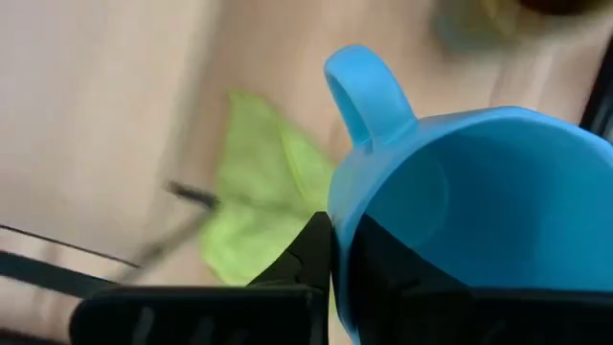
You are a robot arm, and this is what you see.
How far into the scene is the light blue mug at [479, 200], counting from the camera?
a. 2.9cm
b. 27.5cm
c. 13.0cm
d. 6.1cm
c
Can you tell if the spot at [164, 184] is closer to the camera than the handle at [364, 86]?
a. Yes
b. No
b
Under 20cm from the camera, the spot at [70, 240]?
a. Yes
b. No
b
